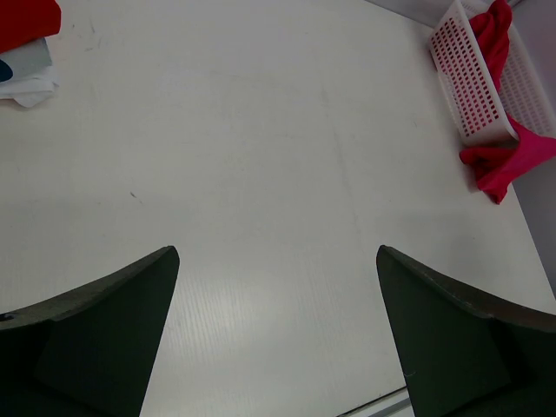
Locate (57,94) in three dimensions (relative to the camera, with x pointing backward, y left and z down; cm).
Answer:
(-34.8, 22.9, -12.4)

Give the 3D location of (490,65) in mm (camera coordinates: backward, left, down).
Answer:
(-746, -466, -328)

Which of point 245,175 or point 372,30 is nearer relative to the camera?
point 245,175

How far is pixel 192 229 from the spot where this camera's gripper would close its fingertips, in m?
0.24

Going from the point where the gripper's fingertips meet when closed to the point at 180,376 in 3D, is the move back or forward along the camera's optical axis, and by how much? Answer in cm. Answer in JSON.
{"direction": "forward", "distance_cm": 17.5}

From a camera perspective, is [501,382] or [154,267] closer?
[501,382]

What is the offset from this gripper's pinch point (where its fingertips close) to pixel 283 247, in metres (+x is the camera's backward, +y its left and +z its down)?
(-0.274, -0.006, 0.024)

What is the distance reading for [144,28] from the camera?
42.1 cm

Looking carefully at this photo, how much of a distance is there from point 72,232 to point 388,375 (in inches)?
16.06

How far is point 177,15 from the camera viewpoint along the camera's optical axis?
45.1 cm

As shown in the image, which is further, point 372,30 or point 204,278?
point 372,30

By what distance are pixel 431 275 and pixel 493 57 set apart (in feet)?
2.80

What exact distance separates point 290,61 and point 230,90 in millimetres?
133

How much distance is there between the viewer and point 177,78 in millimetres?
422

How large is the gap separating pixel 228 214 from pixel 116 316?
307mm

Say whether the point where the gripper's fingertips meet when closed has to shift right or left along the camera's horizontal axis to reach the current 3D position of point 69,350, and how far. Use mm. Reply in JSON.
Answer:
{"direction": "left", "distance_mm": 44}

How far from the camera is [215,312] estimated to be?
0.36 metres

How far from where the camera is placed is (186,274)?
0.36m

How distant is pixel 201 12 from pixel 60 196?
32.1cm

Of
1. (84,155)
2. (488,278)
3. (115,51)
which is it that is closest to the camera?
(84,155)

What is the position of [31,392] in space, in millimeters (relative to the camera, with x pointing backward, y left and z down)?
(-65, 48, 34)

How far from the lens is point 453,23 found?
70.8 cm

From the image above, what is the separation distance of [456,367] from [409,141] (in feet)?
1.96

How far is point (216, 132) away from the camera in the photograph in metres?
0.43

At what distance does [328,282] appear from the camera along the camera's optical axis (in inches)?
17.32

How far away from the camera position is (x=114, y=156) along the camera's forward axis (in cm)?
35.7

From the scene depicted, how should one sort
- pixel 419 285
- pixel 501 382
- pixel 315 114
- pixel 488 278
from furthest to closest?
pixel 488 278 → pixel 315 114 → pixel 419 285 → pixel 501 382
